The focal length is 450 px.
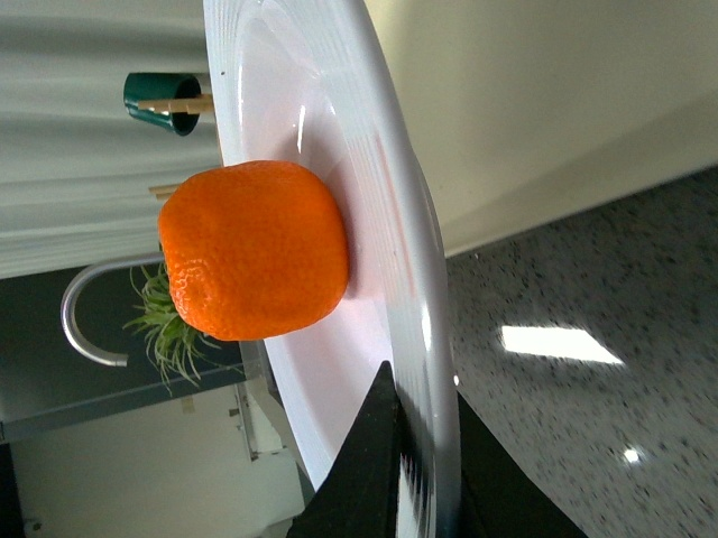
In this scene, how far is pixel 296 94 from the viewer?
162 millimetres

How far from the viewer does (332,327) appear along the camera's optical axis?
0.190m

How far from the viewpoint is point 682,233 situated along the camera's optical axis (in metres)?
0.133

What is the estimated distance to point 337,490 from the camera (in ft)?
0.207

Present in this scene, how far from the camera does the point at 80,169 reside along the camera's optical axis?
0.718 meters

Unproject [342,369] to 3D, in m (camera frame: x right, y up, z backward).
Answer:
(-0.007, -0.038, -0.181)

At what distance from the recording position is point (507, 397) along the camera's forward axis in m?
0.236

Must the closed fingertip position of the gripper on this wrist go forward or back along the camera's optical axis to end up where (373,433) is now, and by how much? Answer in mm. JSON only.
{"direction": "back", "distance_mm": 25}

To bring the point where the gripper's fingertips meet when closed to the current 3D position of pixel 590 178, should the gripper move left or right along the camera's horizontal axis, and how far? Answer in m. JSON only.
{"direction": "right", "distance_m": 0.073}

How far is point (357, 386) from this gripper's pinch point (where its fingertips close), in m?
0.074

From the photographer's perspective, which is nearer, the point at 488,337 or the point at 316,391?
the point at 316,391

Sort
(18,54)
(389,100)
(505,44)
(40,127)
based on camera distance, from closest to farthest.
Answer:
(389,100)
(505,44)
(18,54)
(40,127)

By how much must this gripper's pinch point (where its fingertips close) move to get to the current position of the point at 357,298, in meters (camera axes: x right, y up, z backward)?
(-0.009, 0.014, -0.065)

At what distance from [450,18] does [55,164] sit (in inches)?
27.35

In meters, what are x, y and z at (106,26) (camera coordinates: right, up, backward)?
(-0.264, 0.259, -0.461)

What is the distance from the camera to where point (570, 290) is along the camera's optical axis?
180 millimetres

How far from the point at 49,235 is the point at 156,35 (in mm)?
777

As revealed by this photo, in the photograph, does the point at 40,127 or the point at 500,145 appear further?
the point at 40,127

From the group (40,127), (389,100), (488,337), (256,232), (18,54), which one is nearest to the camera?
(389,100)

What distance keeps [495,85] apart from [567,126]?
0.048 m

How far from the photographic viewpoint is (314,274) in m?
0.153

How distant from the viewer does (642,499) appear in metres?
0.167

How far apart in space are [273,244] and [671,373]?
138 mm

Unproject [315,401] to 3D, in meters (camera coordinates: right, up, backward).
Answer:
(-0.019, -0.055, -0.193)

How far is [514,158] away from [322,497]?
17.3 centimetres

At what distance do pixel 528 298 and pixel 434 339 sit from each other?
15.5 cm
